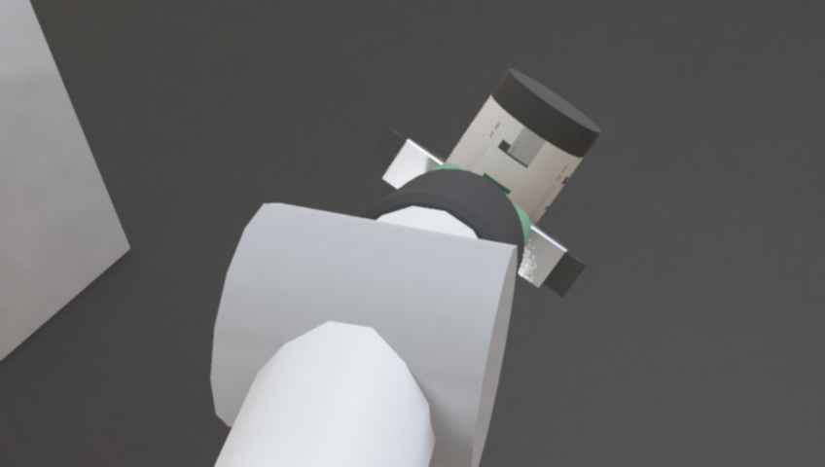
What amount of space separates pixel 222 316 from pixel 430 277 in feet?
0.182

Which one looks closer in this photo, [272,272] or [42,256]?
[272,272]

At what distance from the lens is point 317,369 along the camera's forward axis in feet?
0.889

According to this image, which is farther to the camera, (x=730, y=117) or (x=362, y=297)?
(x=730, y=117)

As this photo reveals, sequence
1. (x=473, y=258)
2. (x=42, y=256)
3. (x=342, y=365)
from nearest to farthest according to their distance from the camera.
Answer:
(x=342, y=365)
(x=473, y=258)
(x=42, y=256)

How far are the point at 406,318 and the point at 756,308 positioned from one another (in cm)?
137.9

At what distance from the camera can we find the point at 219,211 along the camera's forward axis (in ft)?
5.562

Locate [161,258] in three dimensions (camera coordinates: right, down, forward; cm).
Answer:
(-37.7, 3.7, 164.6)

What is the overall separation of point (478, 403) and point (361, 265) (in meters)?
0.047

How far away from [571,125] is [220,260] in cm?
119.0

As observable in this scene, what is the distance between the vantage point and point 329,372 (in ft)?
0.886

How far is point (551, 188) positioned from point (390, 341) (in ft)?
0.858

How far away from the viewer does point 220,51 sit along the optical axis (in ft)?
6.235

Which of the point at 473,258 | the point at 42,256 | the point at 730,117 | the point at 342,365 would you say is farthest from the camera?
the point at 730,117

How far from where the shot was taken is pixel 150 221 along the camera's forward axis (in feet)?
5.537

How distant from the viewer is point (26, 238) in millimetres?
1459

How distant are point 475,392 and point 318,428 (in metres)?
0.043

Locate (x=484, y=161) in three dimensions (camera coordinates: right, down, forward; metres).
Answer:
(0.034, -0.034, 0.521)

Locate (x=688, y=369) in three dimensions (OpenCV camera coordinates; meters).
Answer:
(0.380, 0.187, 1.513)

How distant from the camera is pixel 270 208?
0.308 metres

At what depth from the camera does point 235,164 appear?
68.87 inches

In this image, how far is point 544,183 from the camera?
52.3 cm

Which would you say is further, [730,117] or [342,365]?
[730,117]
